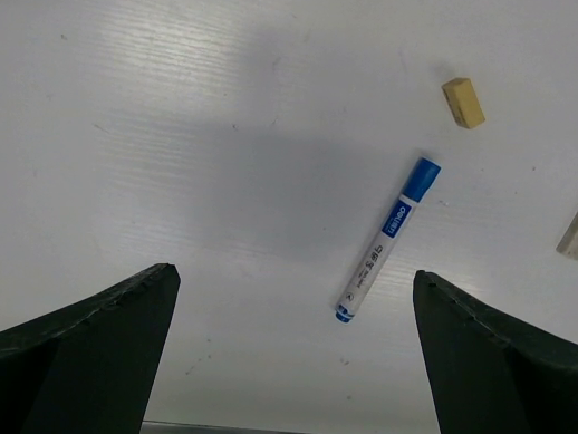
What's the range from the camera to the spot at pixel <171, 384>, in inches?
14.5
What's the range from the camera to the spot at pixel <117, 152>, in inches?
12.0
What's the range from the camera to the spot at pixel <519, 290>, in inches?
14.5
